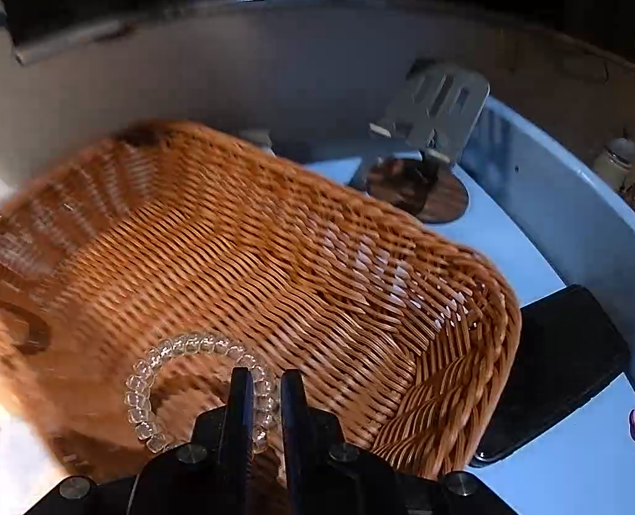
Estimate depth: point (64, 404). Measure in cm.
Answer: 13.1 cm.
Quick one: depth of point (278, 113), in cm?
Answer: 35.7 cm.
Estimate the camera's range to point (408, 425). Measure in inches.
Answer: 6.2 in.
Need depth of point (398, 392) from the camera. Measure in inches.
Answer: 7.5 in.
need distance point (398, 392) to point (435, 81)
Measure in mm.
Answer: 232 mm.
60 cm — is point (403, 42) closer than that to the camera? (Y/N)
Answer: Y.
